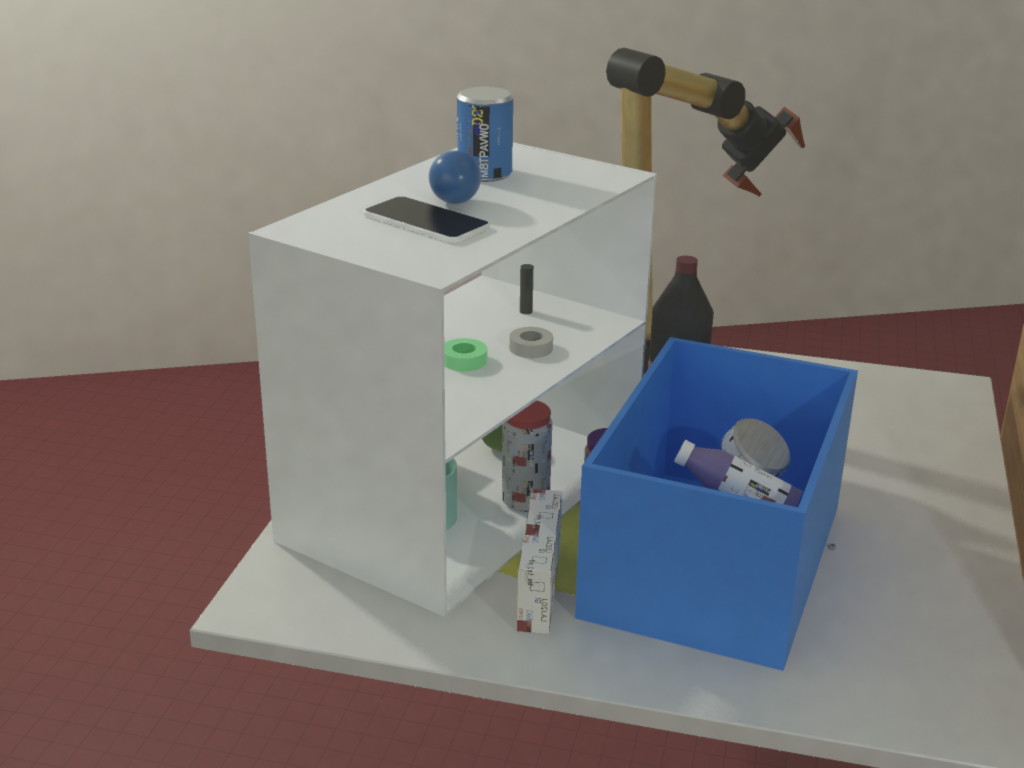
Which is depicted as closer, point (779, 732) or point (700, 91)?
point (779, 732)

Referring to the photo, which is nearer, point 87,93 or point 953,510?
point 953,510

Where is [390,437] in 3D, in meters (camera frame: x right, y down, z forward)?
(-0.144, 0.064, 1.589)

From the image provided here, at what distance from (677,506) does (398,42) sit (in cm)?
254.4

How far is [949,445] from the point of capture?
205.8 centimetres

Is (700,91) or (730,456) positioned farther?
(700,91)

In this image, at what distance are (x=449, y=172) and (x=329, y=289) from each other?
0.226 metres

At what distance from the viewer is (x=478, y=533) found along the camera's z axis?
5.949 feet

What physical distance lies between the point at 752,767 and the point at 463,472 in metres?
1.039

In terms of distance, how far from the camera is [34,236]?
12.504 feet

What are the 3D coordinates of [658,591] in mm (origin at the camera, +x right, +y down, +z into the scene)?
(174, 247, 1593)

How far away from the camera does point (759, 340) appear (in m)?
4.310

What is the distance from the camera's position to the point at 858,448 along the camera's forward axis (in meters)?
2.045

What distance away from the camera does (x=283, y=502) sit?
175.4 centimetres

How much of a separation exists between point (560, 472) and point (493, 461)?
10.3 cm

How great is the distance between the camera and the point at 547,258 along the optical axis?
6.454 feet

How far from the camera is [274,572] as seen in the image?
1.737 metres

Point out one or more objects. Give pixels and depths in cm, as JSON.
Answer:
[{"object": "box", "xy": [539, 562], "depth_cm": 160.2}, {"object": "jar", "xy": [526, 455], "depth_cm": 181.4}]
